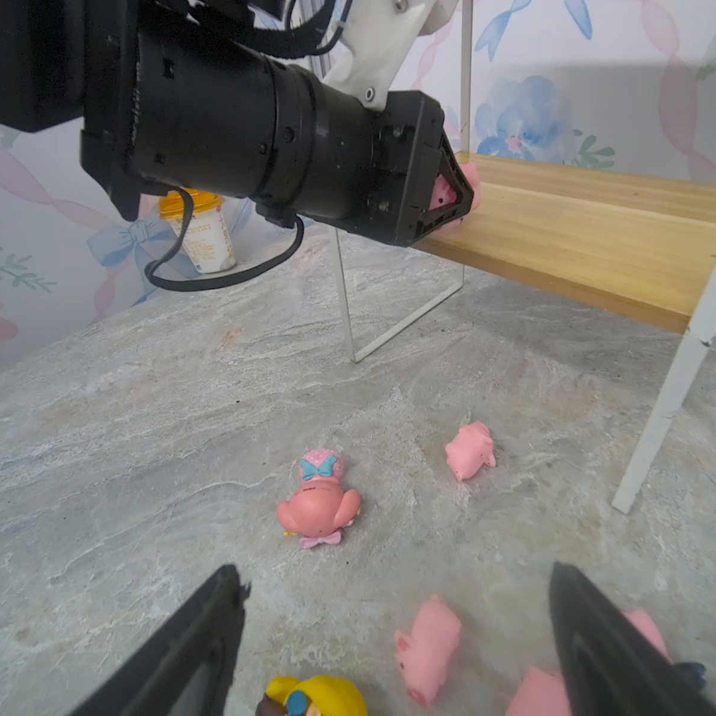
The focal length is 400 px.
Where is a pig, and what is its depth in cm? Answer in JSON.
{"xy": [425, 650], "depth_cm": 21.6}
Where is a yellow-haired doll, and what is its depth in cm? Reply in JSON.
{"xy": [286, 690], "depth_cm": 20.6}
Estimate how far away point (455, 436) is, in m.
0.36
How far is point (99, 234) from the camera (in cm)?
58.4
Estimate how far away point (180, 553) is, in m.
0.30
